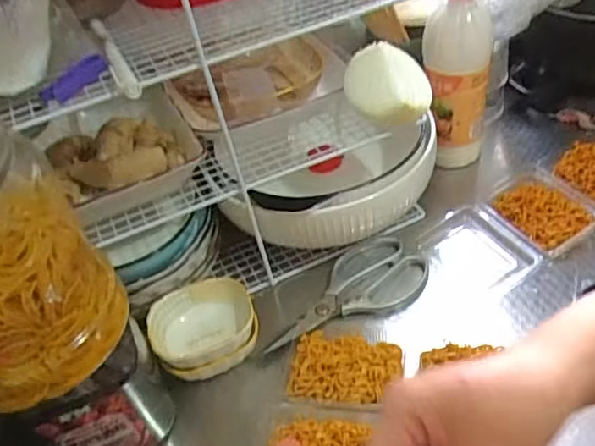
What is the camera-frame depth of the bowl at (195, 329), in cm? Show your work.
Opposite edges: (146, 328), (258, 328)
True size across the line of sight ≈ 10.4 cm
Size in pixels = 258 - 146 = 112 px
Focal length ≈ 570 px
Depth = focal length × true size / size in pixels = 570 × 10.4 / 112 = 52.9 cm
